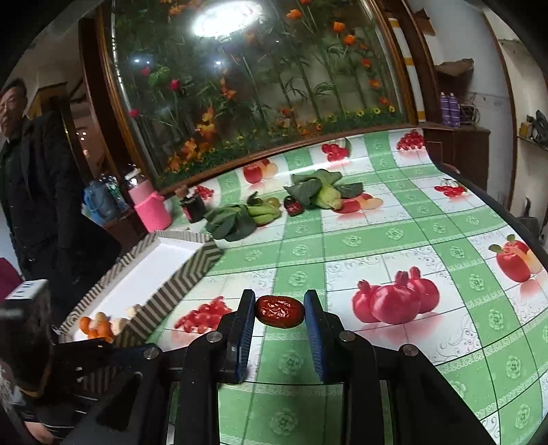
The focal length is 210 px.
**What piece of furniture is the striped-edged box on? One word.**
Table

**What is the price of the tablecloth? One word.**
Unknown

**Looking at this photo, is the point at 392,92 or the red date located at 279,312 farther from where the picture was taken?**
point at 392,92

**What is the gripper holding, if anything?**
A small, shiny, reddish-brown oval object

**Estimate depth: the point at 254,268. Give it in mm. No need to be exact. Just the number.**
273

